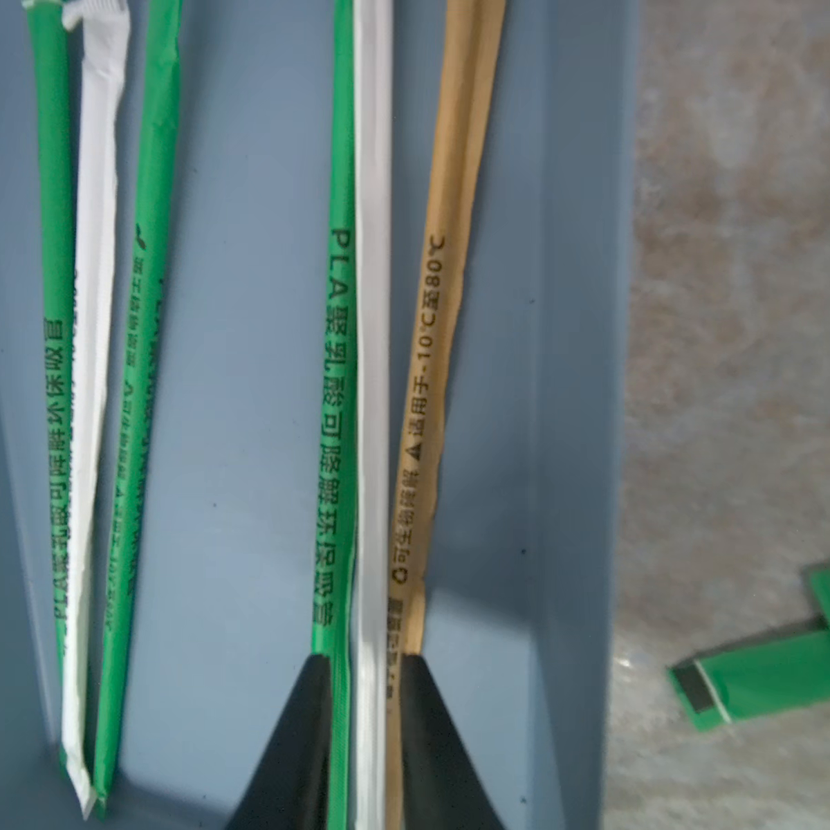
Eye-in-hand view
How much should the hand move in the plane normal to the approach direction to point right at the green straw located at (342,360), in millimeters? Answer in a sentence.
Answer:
The sideways and vertical offset from the gripper's axis to the green straw located at (342,360) is 9 mm to the left and 50 mm up.
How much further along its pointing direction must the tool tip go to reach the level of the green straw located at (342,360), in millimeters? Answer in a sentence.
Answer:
The approach depth from the fingertips to the green straw located at (342,360) is about 40 mm.
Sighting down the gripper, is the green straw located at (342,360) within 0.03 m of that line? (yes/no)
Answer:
No
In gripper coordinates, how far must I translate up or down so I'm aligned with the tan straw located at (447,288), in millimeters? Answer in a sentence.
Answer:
The gripper's vertical error to the tan straw located at (447,288), expressed in its own frame, is 65 mm up.
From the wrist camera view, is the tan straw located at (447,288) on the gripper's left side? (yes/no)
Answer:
No
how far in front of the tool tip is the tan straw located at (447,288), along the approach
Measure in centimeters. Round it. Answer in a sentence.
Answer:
To be level with the tan straw located at (447,288), the gripper must still advance 4 cm.
